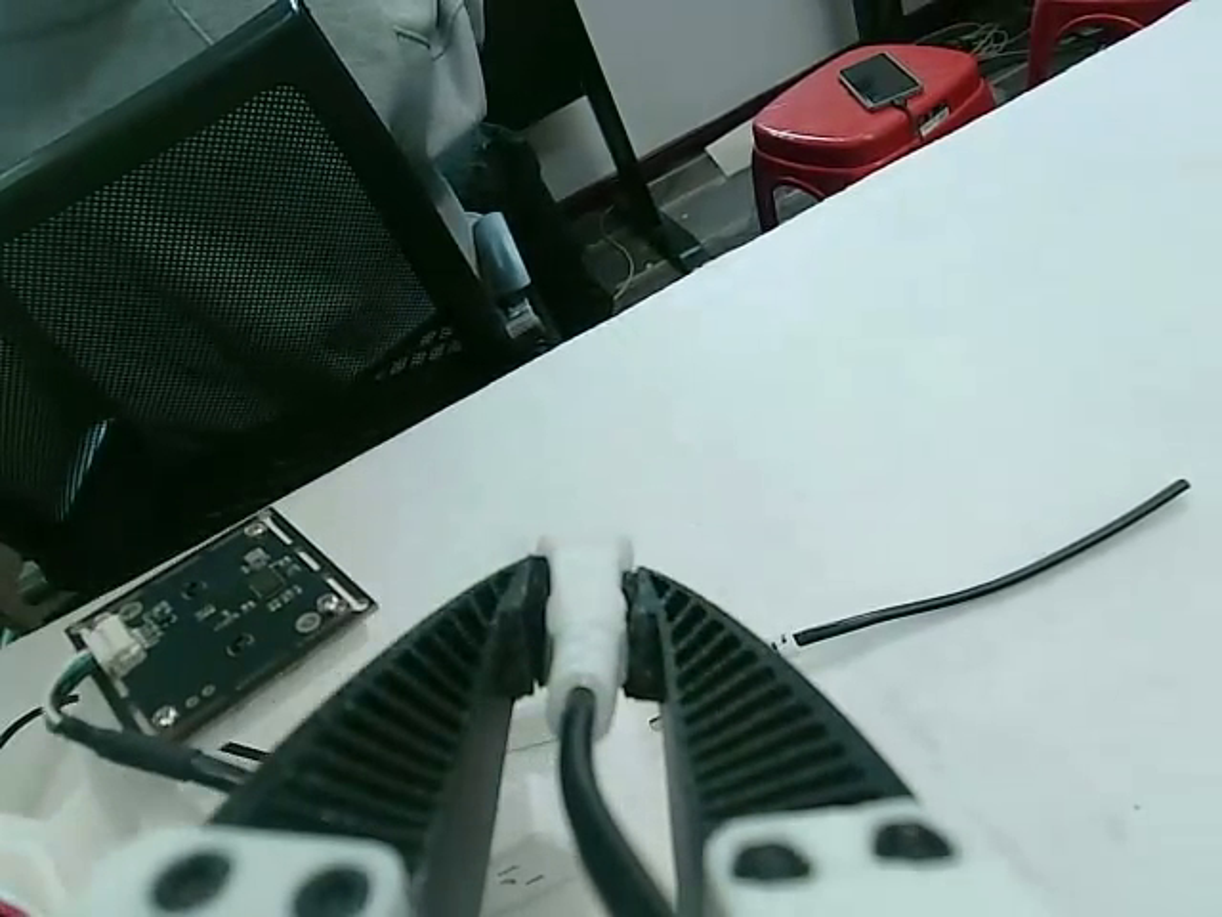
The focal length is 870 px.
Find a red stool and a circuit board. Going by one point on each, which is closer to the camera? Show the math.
Red stool: at (821, 142), depth ≈ 78.7 cm
Circuit board: at (201, 635), depth ≈ 37.6 cm
Compare the depths: 37.6 < 78.7
Answer: circuit board
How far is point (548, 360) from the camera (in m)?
0.429
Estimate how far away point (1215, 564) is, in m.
0.245
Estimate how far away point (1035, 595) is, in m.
0.260
